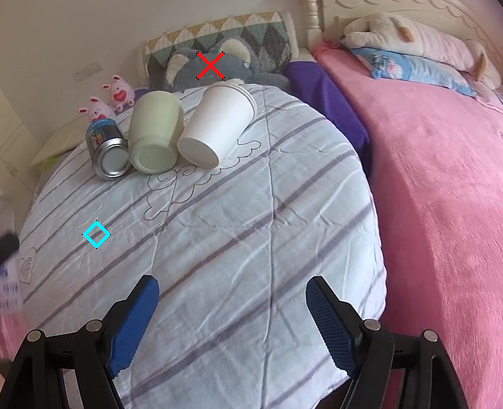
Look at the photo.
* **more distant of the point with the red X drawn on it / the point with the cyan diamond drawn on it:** the point with the red X drawn on it
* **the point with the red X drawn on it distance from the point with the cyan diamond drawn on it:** 79.0 cm
